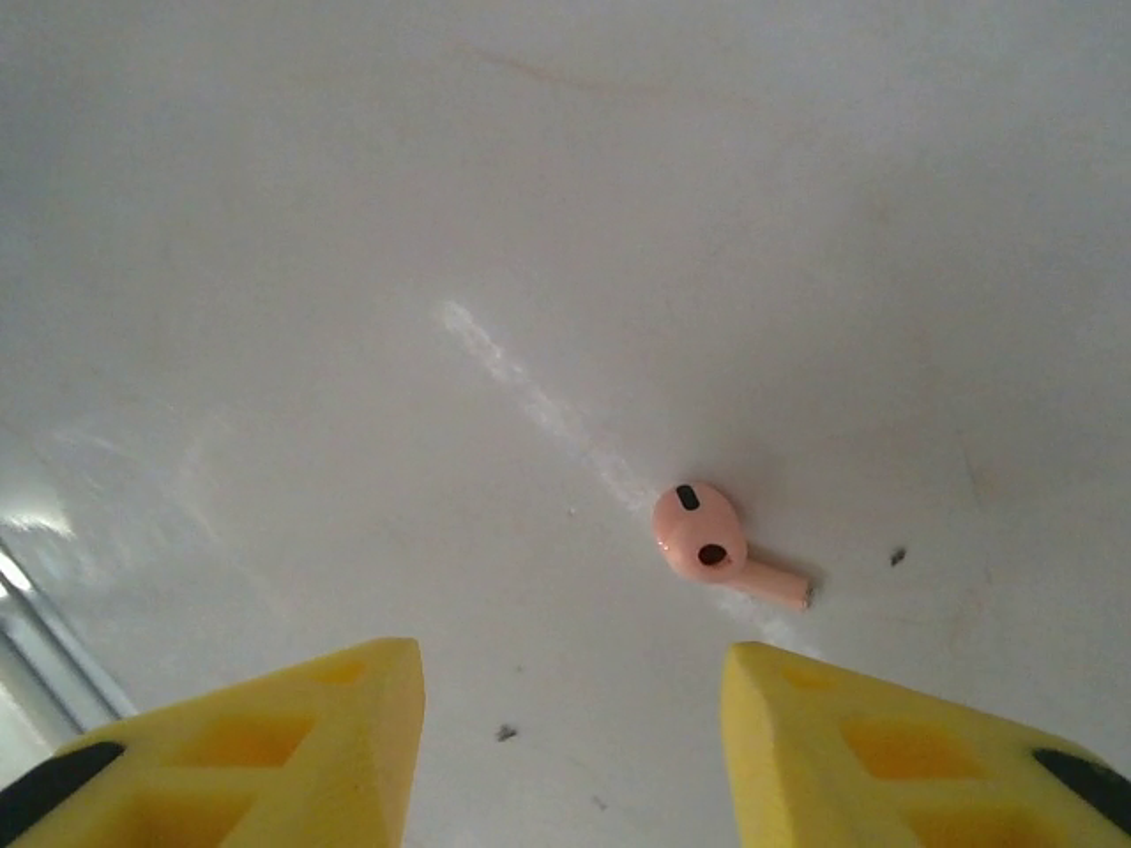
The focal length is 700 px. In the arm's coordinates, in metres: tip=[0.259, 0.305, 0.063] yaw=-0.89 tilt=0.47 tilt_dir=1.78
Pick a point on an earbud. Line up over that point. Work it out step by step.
Earbud: pixel (697, 525)
Where the gripper would land: (655, 562)
Offset right in the image: about 0.007 m
Offset up in the image: about 0.009 m
Image right, in the arm's axes = (cos(yaw), sin(yaw)) = (cos(-0.89), sin(-0.89)) = (0.629, -0.777)
Image up, in the arm's axes = (-sin(yaw), cos(yaw)) = (0.777, 0.629)
Move = offset right * image right + offset up * image up = 0.007 * (0.629, -0.777) + 0.009 * (0.777, 0.629) = (0.011, 0.000) m
Target = tip + move = (0.259, 0.305) + (0.011, 0.000) = (0.270, 0.305) m
Distance to move = sqrt(0.011^2 + 0.000^2) = 0.011 m
Already lined up (within 0.02 m)? 0.011 < 0.02, so yes
